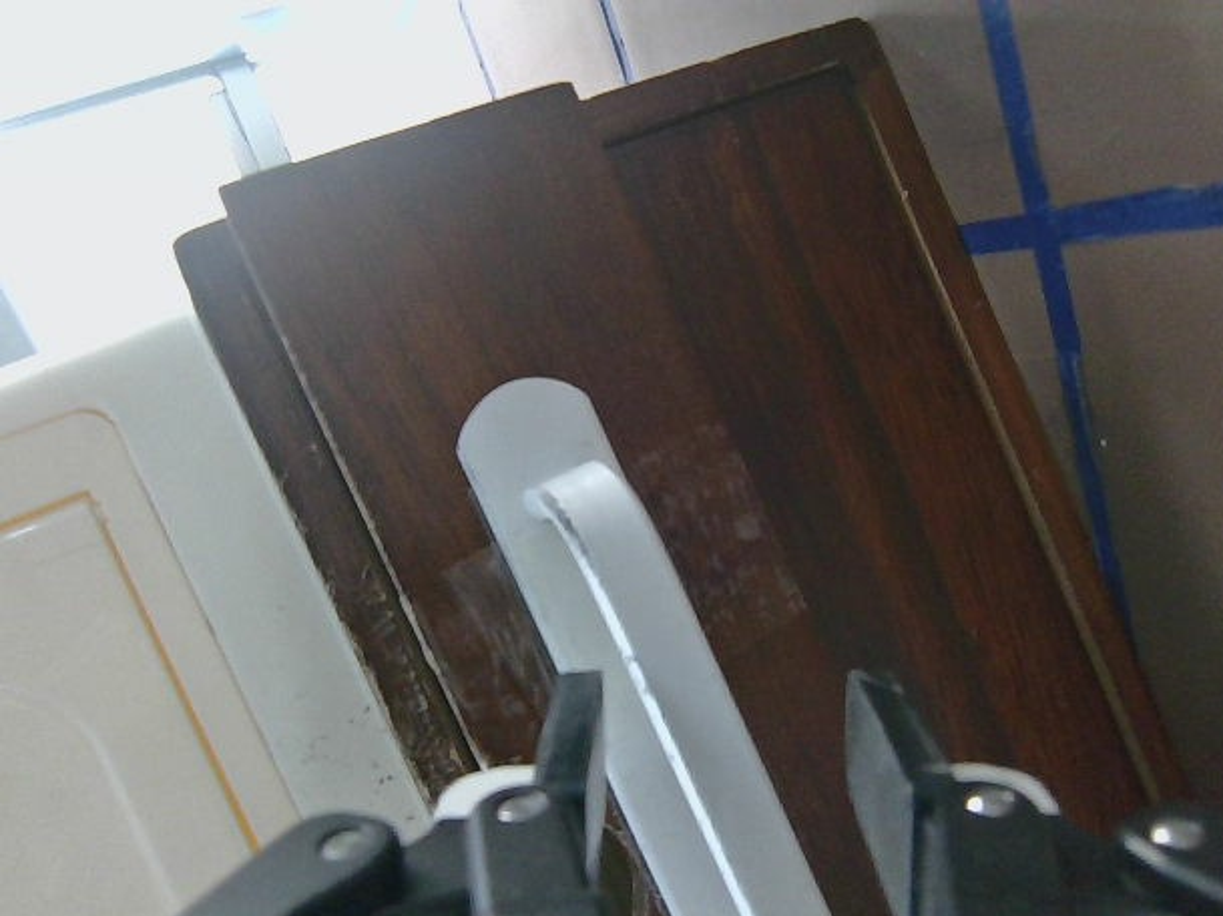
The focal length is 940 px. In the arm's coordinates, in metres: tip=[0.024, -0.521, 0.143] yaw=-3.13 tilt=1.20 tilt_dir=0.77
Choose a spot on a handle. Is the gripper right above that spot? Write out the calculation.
Handle: pixel (583, 547)
Going straight down, the gripper lands at: (726, 706)
Gap right in the picture ≈ -0.028 m
Gap up in the picture ≈ 0.020 m
Picture right, in the arm's axes = (cos(yaw), sin(yaw)) = (cos(-3.13), sin(-3.13)) = (-1.000, -0.012)
Picture up, in the arm's axes = (-sin(yaw), cos(yaw)) = (0.012, -1.000)
Move = gap right * picture right + gap up * picture up = -0.028 * (-1.000, -0.012) + 0.020 * (0.012, -1.000) = (0.028, -0.020) m
Goal = tip + move = (0.024, -0.521) + (0.028, -0.020) = (0.052, -0.541) m
Distance to move = sqrt(0.028^2 + (-0.020)^2) = 0.034 m
Lined up (within 0.02 m)? 0.034 >= 0.02, so no
